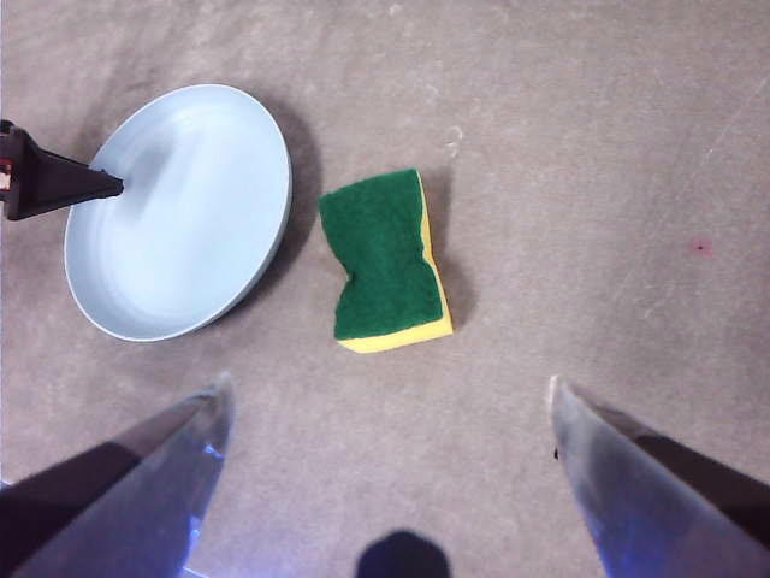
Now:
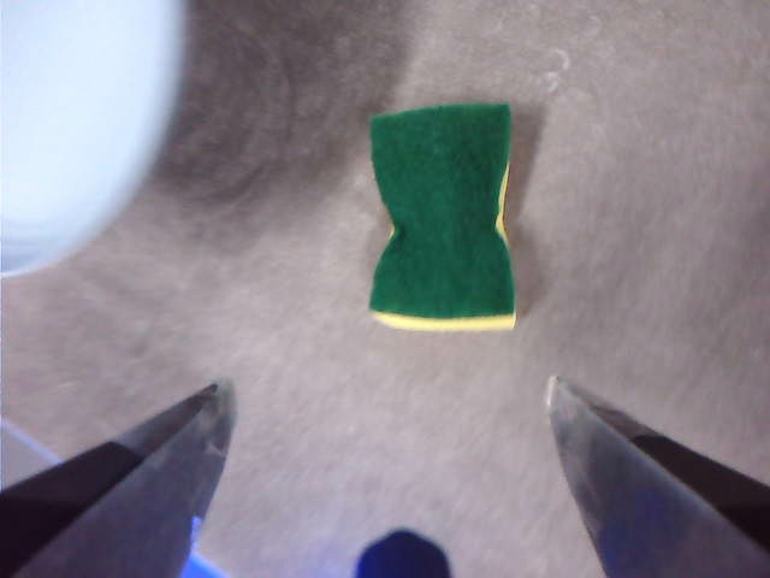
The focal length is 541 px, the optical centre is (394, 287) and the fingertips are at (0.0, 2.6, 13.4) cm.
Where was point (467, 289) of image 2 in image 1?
[403, 305]
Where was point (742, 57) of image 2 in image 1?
[587, 103]
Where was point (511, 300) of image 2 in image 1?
[440, 307]
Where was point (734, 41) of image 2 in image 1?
[579, 93]
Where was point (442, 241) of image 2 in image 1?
[381, 274]
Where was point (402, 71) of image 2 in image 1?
[343, 165]
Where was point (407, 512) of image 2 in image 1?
[398, 508]
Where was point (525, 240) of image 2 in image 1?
[453, 266]
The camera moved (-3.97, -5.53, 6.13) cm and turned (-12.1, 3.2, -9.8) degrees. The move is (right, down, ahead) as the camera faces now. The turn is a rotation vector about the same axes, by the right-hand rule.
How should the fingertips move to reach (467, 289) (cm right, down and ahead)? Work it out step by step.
Match in image 1: (403, 305)
Lens distortion: small
With the camera's turn undone = (403, 305) rotated by (12.1, -3.2, 9.8) degrees = (379, 189)
Shift in y = 189 - 289 = -100 px
Pixels from centre = 189 - 287 = -98 px
Depth = (focal length · move down - pixels from centre · move ahead) / shift = (541 · (-5.53) - (-98) · 6.13) / (-100) = (-2991.73 - (-600.74)) / (-100) = -2390.99 / (-100) = 23.9 cm
Right of the camera = (x - centre x) · depth / focal length = (467 - 394) · 23.9 / 541 = 3.2 cm
Down from the camera = (y - centre y) · depth / focal length = (289 - 287) · 23.9 / 541 = 0.1 cm
From the fingertips = (right, down, depth) - fingertips = (3.2, 0.1, 23.9) - (0.0, 2.6, 13.4) = (3.2, -2.5, 10.5) cm
Is that point where the fingertips would close? no
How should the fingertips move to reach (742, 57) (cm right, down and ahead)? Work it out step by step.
Match in image 1: (587, 103)
Lens distortion: small
With the camera's turn undone = (587, 103) rotated by (12.1, -3.2, 9.8) degrees = (610, 7)
Shift in x = 610 - 742 = -132 px
Pixels from centre = 610 - 394 = 216 px
Depth = (focal length · move right - pixels from centre · move ahead) / shift = (541 · (-3.97) - 216 · 6.13) / (-132) = (-2147.77 - 1324.08) / (-132) = -3471.85 / (-132) = 26.3 cm
Right of the camera = (x - centre x) · depth / focal length = (742 - 394) · 26.3 / 541 = 16.9 cm
Down from the camera = (y - centre y) · depth / focal length = (57 - 287) · 26.3 / 541 = -11.2 cm
From the fingertips = (right, down, depth) - fingertips = (16.9, -11.2, 26.3) - (0.0, 2.6, 13.4) = (16.9, -13.8, 12.9) cm
Is that point where the fingertips would close? no
